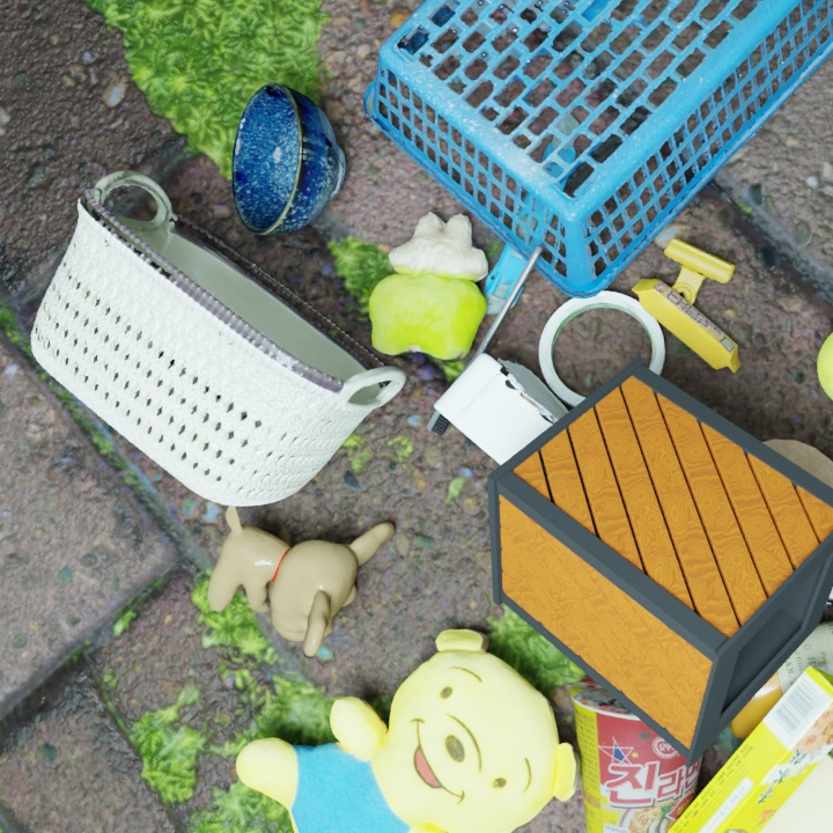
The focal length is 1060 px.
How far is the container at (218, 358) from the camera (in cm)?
76.4
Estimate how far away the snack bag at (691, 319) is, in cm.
79.2
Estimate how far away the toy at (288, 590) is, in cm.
77.7
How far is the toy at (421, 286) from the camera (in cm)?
81.7
